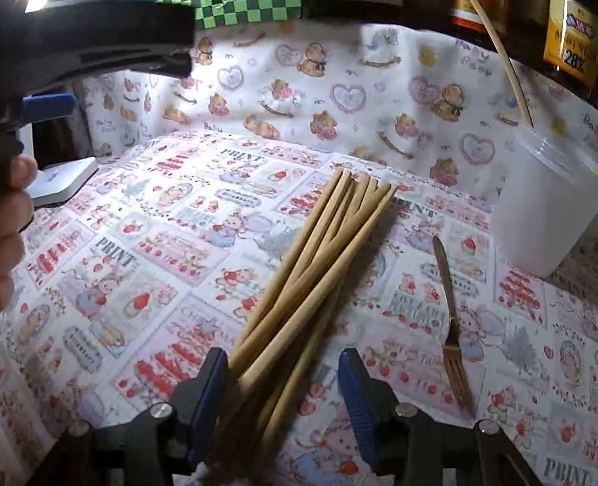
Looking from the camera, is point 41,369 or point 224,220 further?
point 224,220

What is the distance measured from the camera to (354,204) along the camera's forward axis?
0.22 metres

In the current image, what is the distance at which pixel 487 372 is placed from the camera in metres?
0.13

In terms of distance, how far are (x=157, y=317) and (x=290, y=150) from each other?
224 millimetres

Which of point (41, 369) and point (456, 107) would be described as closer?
point (41, 369)

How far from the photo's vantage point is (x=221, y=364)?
0.328 ft

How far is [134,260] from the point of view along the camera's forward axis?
0.19m

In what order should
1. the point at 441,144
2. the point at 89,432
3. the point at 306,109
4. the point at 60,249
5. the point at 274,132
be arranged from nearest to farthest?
1. the point at 89,432
2. the point at 60,249
3. the point at 441,144
4. the point at 306,109
5. the point at 274,132

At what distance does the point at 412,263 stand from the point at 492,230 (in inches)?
4.01

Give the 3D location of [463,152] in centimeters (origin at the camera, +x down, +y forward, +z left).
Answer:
(-9.2, 23.9, -15.7)

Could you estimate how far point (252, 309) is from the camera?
159 millimetres

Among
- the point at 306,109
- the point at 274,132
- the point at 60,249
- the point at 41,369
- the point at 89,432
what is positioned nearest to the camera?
the point at 89,432

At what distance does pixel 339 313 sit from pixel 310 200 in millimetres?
109

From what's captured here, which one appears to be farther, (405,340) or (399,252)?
(399,252)

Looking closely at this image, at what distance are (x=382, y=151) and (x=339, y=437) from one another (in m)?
0.26

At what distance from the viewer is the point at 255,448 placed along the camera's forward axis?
0.10 m

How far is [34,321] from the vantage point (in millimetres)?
141

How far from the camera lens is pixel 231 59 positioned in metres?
0.27

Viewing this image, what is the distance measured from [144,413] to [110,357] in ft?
0.30

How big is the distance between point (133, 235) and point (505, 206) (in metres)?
0.30

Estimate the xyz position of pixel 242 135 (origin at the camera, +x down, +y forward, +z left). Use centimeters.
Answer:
(-13.5, 34.1, 6.8)

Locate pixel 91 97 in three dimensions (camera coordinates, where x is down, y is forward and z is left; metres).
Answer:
(-0.278, 0.376, 0.361)

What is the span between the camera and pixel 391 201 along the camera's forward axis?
240 millimetres
